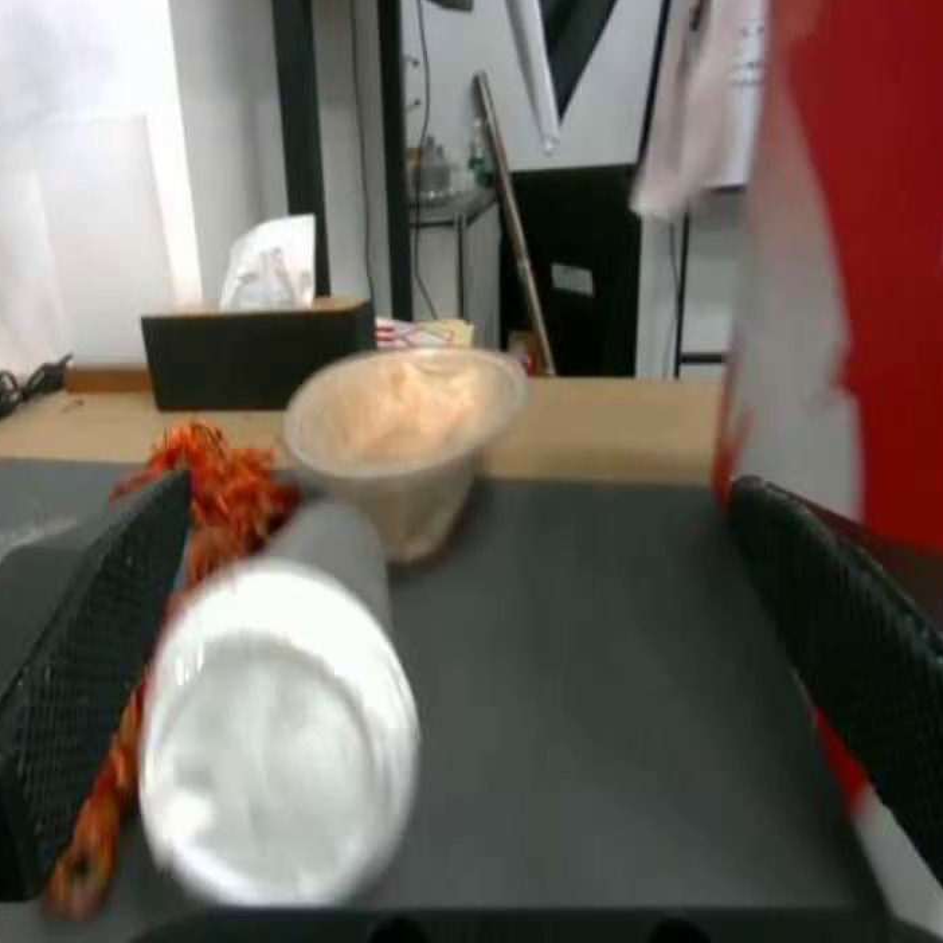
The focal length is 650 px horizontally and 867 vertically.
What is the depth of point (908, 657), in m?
0.081
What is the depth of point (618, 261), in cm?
252.6
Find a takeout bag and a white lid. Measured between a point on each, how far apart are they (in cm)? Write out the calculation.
Takeout bag: pixel (923, 246), depth ≈ 17.6 cm
White lid: pixel (285, 728), depth ≈ 19.4 cm
Gap in the image plane ≈ 20.5 cm
Depth gap = 19.4 - 17.6 = 1.8 cm
Distance = √(gap in the image plane² + depth gap²) = √(20.5² + 1.8²) = 20.6 cm
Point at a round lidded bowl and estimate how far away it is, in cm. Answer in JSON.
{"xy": [406, 426], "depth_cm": 48.6}
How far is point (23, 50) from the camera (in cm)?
77.5
